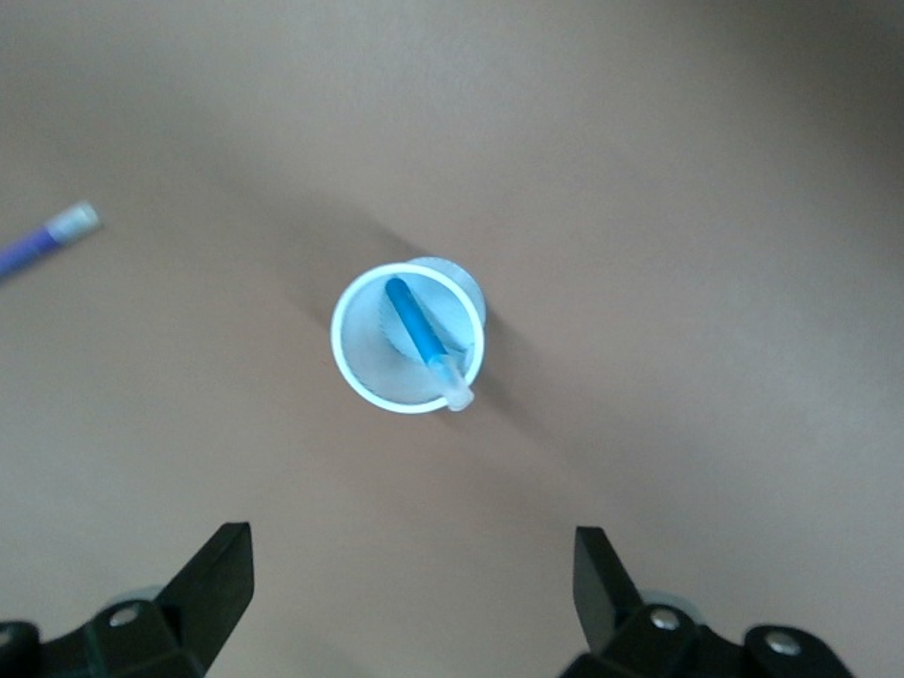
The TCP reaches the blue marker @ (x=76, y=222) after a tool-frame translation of 28.1 centimetres to the left, 12.1 centimetres up and 27.6 centimetres forward.
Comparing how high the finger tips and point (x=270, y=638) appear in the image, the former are higher.
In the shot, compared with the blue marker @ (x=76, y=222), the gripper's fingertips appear lower.
